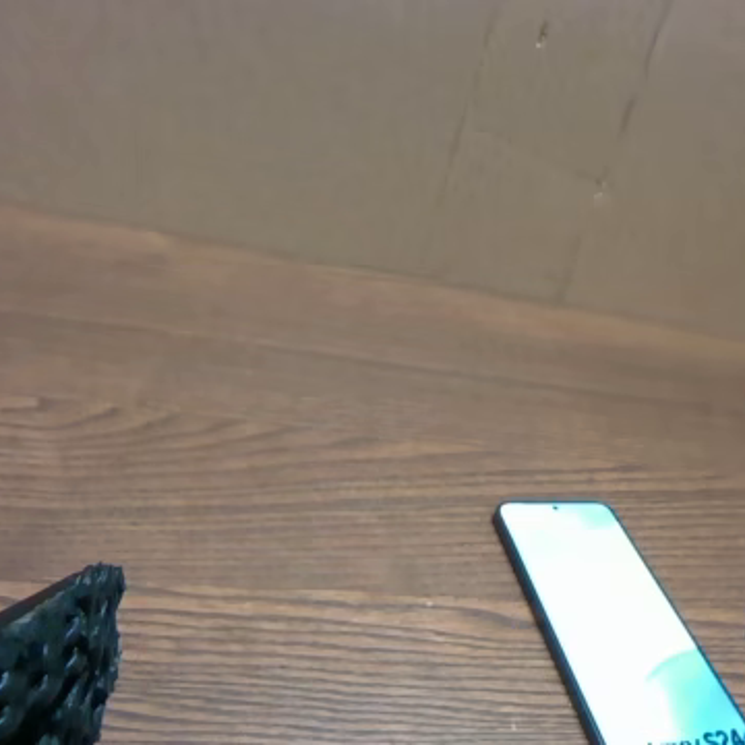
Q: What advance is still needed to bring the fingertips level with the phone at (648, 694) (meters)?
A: 0.128 metres.
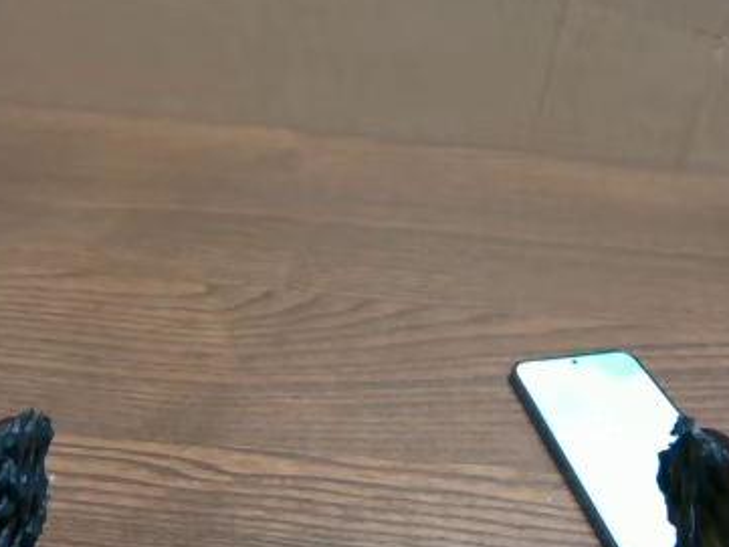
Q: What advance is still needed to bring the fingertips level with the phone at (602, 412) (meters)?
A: 0.182 metres.
